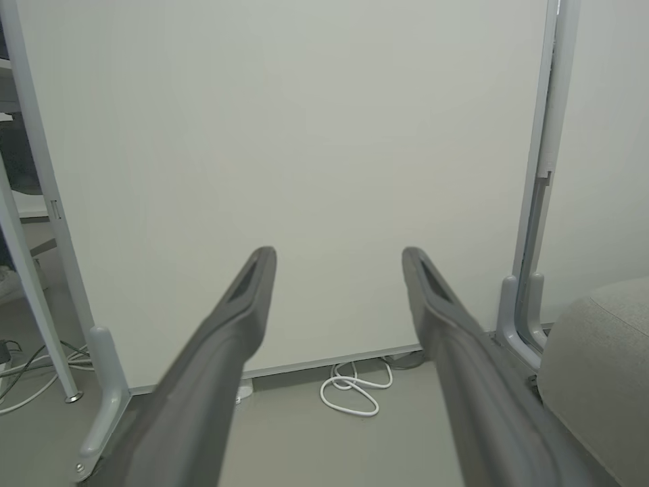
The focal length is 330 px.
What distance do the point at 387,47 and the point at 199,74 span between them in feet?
1.126

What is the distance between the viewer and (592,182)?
2.458ft

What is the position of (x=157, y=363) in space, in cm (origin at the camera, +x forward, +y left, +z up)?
(76.3, 36.8, -26.6)

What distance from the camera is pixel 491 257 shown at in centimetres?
78.7

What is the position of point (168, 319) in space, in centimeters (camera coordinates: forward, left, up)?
(73.2, 33.0, -16.2)

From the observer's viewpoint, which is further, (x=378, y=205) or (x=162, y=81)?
(x=378, y=205)

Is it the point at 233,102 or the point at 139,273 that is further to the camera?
the point at 139,273

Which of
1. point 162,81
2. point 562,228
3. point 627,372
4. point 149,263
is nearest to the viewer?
point 627,372

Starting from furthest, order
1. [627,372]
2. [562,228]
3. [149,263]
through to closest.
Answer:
[562,228], [149,263], [627,372]

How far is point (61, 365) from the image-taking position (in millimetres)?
841

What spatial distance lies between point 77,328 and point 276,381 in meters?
0.819

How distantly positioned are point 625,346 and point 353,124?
1.884ft

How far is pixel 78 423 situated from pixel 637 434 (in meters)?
1.073

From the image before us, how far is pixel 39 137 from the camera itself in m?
0.585

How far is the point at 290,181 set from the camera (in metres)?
0.663

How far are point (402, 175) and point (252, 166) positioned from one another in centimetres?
30.7

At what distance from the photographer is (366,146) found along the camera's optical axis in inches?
25.87

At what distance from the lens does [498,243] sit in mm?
776

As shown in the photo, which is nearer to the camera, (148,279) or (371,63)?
(371,63)

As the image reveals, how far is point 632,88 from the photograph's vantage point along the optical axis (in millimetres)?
676

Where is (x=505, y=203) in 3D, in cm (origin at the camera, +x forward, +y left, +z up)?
(74.2, -42.6, 9.3)

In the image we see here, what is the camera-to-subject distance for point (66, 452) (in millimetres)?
718

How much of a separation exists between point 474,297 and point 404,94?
52.4cm
